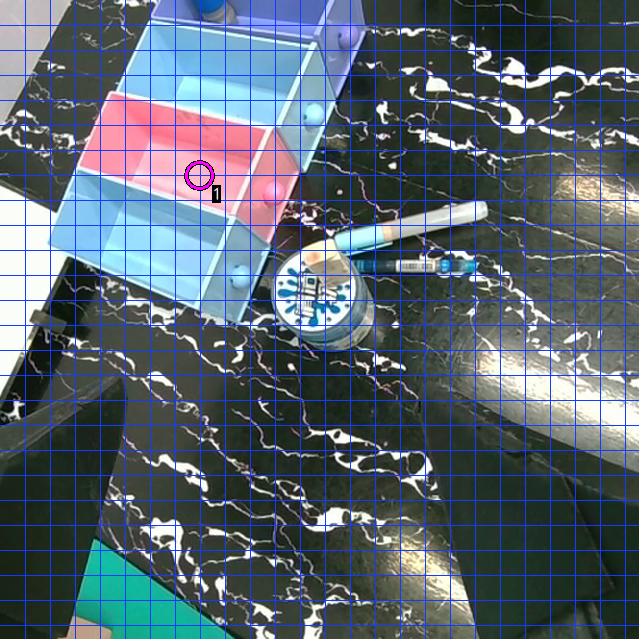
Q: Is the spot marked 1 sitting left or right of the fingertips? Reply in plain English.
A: To reach the spot marked 1, the hand has to go left.
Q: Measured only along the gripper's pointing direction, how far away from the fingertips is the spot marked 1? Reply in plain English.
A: The forward distance from the fingertips along the tool axis to the spot marked 1 is 0.339 meters.
